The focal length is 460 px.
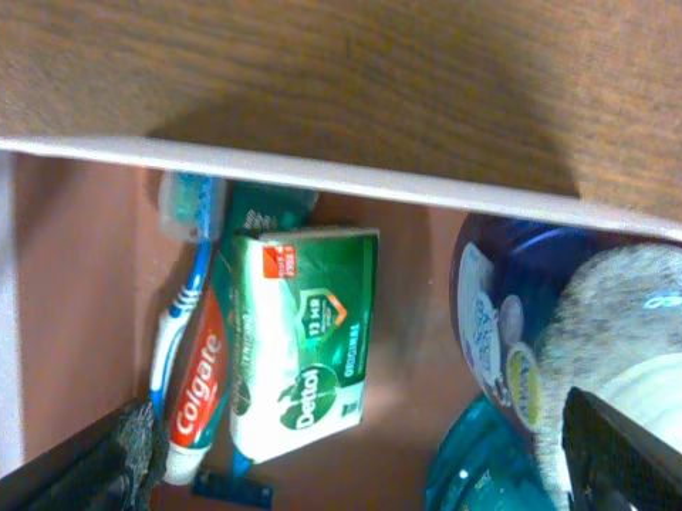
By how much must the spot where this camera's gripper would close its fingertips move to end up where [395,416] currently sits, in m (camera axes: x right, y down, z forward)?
(0.027, 0.044, 0.130)

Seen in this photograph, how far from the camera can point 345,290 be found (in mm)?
171

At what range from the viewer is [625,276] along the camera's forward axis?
0.105 meters

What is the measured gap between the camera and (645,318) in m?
0.101

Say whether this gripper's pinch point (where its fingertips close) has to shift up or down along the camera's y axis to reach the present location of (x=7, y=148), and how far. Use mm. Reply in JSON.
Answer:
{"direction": "up", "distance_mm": 59}

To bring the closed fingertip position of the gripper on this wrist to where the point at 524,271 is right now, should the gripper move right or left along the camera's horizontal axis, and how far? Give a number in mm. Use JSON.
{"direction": "right", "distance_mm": 53}

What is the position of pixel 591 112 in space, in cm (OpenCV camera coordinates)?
(10.5, -6.0, 19.1)

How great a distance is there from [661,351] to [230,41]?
174 millimetres

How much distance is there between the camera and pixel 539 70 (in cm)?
18.6

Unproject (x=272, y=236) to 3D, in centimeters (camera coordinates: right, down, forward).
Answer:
(-2.3, -0.6, 15.6)

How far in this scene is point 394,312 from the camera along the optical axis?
21.0 centimetres

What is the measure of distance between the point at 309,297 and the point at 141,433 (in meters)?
0.089

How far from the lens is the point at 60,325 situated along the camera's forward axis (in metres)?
0.145

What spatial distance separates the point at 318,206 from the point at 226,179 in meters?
0.040

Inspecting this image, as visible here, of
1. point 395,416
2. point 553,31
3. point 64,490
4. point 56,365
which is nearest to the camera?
point 64,490

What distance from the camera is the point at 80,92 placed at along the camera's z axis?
0.184 meters

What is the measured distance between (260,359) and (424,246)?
86mm

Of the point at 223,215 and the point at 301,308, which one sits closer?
the point at 301,308

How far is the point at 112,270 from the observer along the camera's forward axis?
183mm

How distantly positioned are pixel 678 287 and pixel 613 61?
0.126 m

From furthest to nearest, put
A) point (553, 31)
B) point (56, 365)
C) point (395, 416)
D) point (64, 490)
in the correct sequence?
1. point (395, 416)
2. point (553, 31)
3. point (56, 365)
4. point (64, 490)

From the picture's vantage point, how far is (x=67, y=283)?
0.147 metres

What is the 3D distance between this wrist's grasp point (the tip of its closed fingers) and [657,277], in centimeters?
7.8

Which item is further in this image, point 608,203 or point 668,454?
point 608,203

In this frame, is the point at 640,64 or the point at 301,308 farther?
the point at 640,64

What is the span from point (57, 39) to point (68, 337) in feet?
0.383

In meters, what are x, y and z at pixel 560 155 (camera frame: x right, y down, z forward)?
(0.093, -0.043, 0.195)
